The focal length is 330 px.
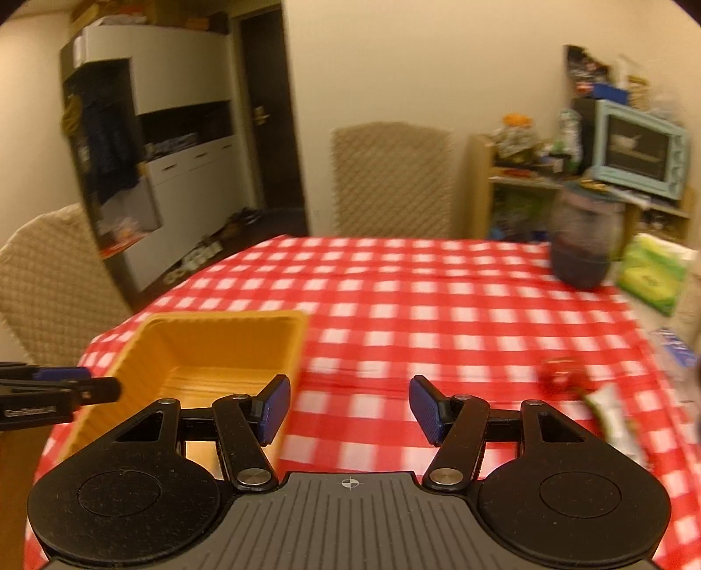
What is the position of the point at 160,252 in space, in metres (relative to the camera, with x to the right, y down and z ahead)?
(-1.355, -0.355, 2.033)

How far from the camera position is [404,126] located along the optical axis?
3.308ft

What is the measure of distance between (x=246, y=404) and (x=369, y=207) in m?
1.14

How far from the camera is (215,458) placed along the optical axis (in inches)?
10.36

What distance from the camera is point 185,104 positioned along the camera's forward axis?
6.504ft

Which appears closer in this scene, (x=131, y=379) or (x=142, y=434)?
(x=142, y=434)

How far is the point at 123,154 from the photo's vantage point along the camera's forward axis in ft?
5.30

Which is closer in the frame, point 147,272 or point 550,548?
point 550,548

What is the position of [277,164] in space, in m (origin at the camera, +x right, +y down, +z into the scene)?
(-0.732, -1.368, 2.991)

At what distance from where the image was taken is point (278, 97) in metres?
2.60

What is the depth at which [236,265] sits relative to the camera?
60.0 cm

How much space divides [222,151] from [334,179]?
79.49 inches

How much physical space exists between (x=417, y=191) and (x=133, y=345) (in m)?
1.03

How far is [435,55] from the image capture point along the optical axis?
982 millimetres

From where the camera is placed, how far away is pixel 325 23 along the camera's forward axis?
3.218ft

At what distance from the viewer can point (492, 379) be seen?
1.042 ft

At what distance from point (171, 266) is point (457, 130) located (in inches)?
81.56

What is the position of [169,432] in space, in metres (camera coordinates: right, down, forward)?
(-0.045, 0.032, 0.067)

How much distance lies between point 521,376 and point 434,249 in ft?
1.06

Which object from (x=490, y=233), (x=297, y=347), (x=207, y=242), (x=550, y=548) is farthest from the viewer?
(x=207, y=242)

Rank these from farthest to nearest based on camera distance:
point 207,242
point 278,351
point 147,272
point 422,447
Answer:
1. point 207,242
2. point 147,272
3. point 278,351
4. point 422,447

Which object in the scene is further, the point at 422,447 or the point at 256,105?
the point at 256,105

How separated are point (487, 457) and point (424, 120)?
4.132 ft
